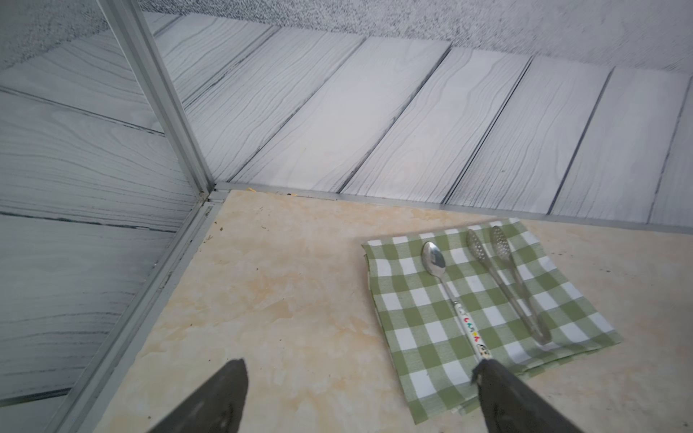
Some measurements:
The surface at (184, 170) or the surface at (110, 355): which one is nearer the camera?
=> surface at (110, 355)
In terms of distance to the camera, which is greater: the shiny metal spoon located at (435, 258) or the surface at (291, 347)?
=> shiny metal spoon located at (435, 258)
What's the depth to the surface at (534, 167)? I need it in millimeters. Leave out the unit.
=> 435
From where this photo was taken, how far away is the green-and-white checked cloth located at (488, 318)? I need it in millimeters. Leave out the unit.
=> 336
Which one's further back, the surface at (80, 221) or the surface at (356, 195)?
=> surface at (356, 195)
